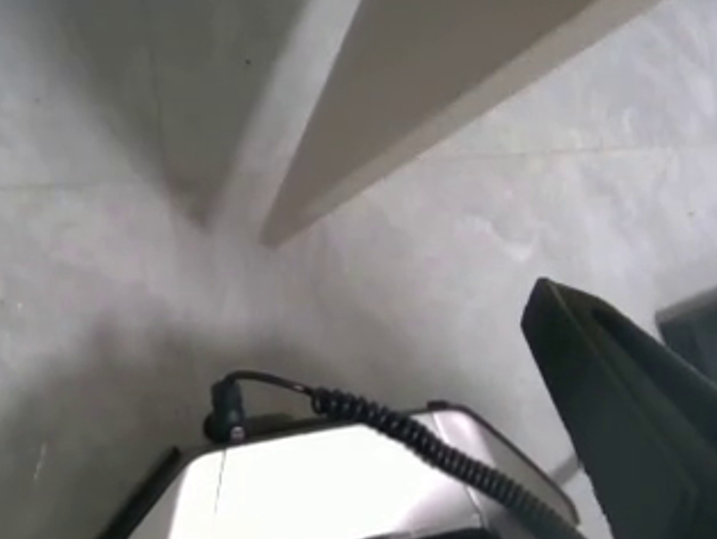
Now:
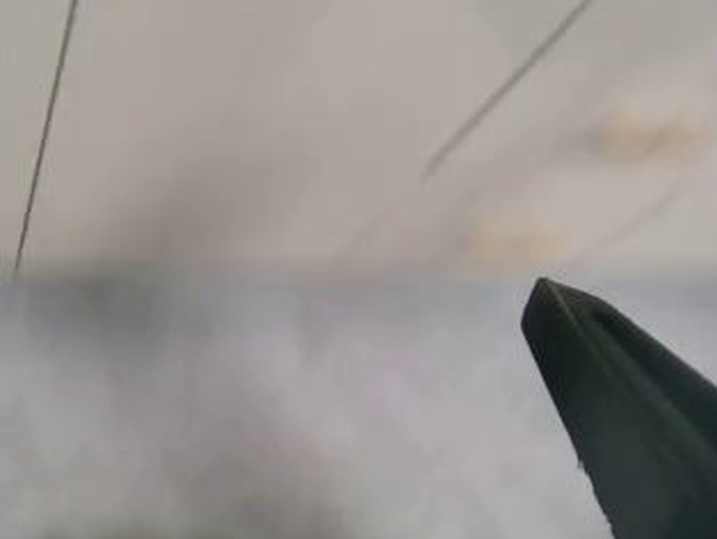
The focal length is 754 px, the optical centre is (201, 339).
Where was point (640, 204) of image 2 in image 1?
out of view
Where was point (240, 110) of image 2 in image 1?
out of view
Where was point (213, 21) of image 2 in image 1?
out of view
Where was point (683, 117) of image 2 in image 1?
out of view
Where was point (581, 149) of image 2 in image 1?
out of view
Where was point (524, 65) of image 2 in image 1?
out of view
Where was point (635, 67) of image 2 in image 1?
out of view
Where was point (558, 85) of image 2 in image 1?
out of view
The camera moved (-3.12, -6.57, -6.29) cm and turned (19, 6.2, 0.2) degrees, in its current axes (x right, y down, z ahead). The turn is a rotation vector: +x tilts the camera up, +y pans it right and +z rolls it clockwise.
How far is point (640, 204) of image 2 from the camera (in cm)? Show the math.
In image 1: out of view, so can't triangulate
Depth by eye ~ 97.3 cm
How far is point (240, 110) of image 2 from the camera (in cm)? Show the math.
In image 1: out of view, so can't triangulate
Depth by eye ~ 63.6 cm
